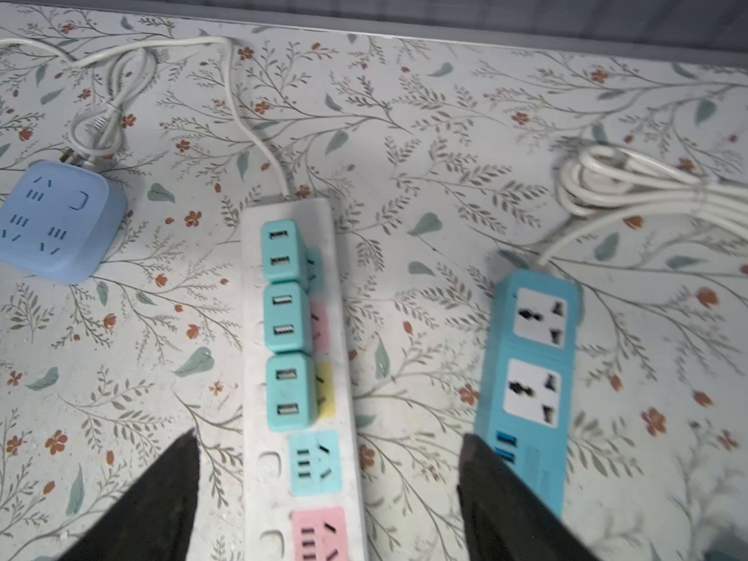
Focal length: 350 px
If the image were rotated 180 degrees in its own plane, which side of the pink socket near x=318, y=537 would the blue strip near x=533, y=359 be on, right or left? Left.
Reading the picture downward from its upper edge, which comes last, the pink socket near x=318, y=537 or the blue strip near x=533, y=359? The pink socket.
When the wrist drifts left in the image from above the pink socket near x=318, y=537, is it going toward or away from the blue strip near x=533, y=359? Away from.
